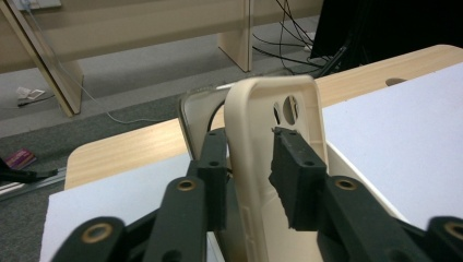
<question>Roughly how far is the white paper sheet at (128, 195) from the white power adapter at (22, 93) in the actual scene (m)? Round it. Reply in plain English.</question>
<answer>Around 1.97 m.</answer>
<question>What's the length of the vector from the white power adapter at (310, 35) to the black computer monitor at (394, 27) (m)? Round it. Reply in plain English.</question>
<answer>0.81 m or so.</answer>
